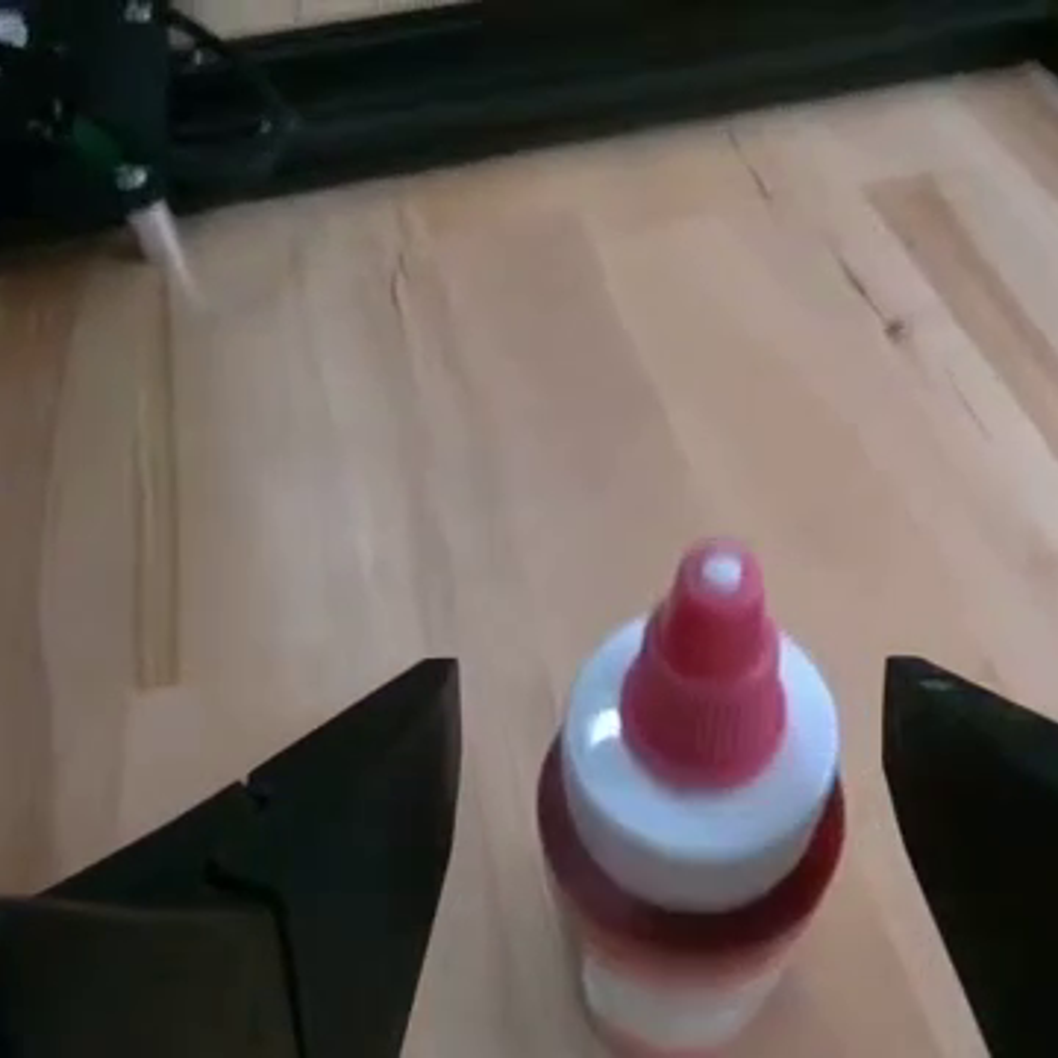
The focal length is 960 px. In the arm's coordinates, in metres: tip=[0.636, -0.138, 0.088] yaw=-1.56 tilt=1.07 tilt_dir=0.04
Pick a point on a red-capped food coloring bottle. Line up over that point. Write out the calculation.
Red-capped food coloring bottle: pixel (700, 794)
Where the gripper would land: (679, 930)
Error right in the image ≈ 0.000 m
Error up in the image ≈ -0.019 m (measured parallel to the ground, though from here the point appears above the landing spot)
Image right, in the arm's axes = (cos(yaw), sin(yaw)) = (cos(-1.56), sin(-1.56)) = (0.011, -1.000)
Image up, in the arm's axes = (-sin(yaw), cos(yaw)) = (1.000, 0.011)
Move = error right × image right + error up × image up = 0.000 × (0.011, -1.000) + (-0.019) × (1.000, 0.011) = (-0.019, 0.000) m
New position = tip + move = (0.636, -0.138) + (-0.019, 0.000) = (0.617, -0.138) m
Length of the move = √((-0.019)² + 0.000²) = 0.019 m
Lined up to begin with (within 0.02 m)? 0.019 < 0.02, so yes
